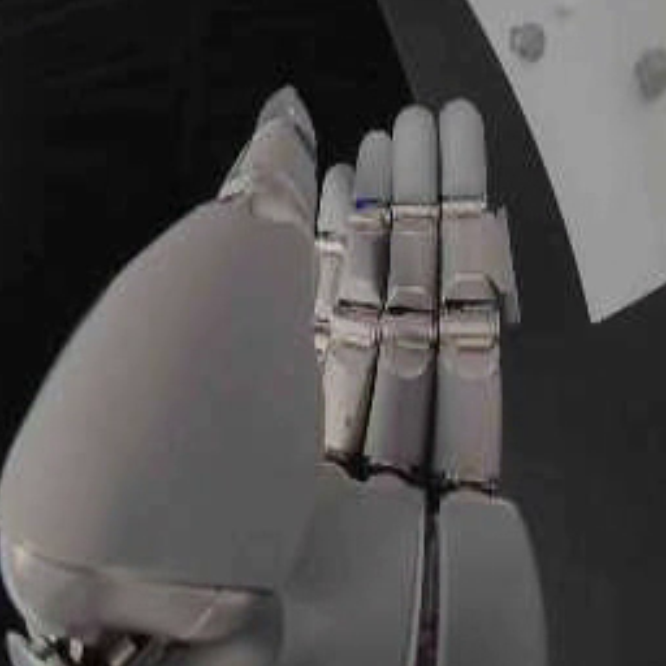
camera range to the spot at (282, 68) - 819 millimetres
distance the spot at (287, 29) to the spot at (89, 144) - 615 millimetres
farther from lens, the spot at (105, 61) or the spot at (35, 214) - the spot at (105, 61)
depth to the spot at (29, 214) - 628 millimetres
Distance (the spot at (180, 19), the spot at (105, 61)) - 254 millimetres
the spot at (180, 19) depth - 804 millimetres
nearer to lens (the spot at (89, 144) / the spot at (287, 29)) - the spot at (89, 144)
